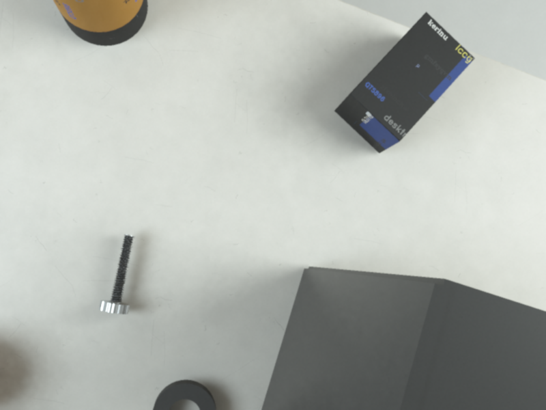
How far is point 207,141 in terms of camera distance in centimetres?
63.8

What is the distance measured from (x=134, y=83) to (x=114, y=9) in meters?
0.094

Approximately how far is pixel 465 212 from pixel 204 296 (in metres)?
0.295

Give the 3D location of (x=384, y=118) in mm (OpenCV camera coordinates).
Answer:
(107, -83, 588)

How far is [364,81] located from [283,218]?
162 millimetres

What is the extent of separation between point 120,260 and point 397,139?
295 millimetres

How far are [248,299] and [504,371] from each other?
0.373 m

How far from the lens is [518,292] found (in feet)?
2.175

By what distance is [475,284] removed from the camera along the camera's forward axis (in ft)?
2.159

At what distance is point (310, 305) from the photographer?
54.6cm

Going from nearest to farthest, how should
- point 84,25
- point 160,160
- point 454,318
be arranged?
point 454,318 < point 84,25 < point 160,160

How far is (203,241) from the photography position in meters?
0.629

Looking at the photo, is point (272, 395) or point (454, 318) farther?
point (272, 395)

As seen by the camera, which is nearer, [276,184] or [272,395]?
[272,395]

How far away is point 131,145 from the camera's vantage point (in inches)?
24.74

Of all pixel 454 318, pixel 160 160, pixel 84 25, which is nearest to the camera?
pixel 454 318

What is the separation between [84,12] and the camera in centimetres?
54.7

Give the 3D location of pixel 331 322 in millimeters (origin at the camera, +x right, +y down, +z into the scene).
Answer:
(43, 86, 449)

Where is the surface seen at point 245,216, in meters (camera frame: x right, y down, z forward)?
(-0.029, 0.012, 0.636)

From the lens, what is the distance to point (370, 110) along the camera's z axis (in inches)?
23.13

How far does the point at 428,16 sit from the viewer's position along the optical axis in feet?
1.976

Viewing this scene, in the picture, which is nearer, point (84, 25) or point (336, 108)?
point (84, 25)

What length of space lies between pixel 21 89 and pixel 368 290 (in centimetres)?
43.1
